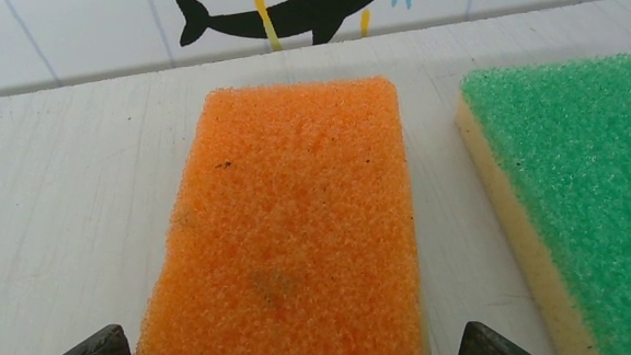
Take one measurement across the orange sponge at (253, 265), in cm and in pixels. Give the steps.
True size ≈ 6.0 cm
Endpoints: (164, 265), (417, 265)
Size in the image = 417 − 164 = 253 px
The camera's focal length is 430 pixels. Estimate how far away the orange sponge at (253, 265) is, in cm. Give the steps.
Depth = focal length × true size / size in the image = 430 × 6.0 / 253 = 10.2 cm
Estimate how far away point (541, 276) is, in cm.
11.1
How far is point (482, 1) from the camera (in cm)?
28.2
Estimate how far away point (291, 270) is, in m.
0.100
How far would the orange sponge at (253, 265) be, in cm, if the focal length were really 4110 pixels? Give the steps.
Depth = focal length × true size / size in the image = 4110 × 6.0 / 253 = 97.5 cm
